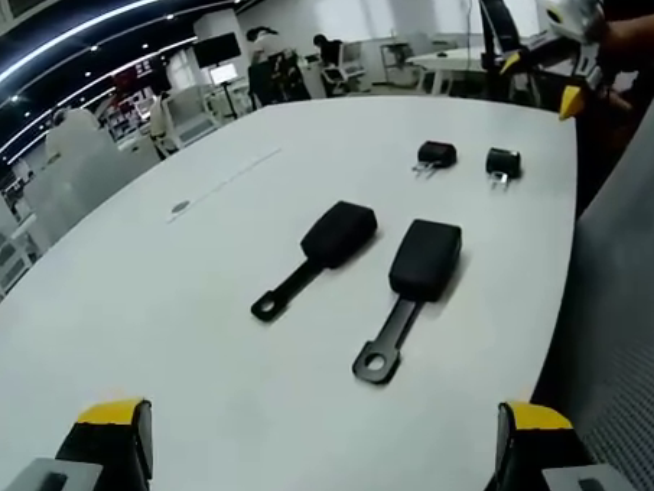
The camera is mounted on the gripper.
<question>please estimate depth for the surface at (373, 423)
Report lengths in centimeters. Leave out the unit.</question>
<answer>18.6</answer>
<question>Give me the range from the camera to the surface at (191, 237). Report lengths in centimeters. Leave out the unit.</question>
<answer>44.3</answer>
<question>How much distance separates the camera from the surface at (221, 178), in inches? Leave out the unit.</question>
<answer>23.8</answer>
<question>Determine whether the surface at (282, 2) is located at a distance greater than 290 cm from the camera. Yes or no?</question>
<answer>yes</answer>
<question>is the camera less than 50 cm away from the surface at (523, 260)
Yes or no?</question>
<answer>yes</answer>
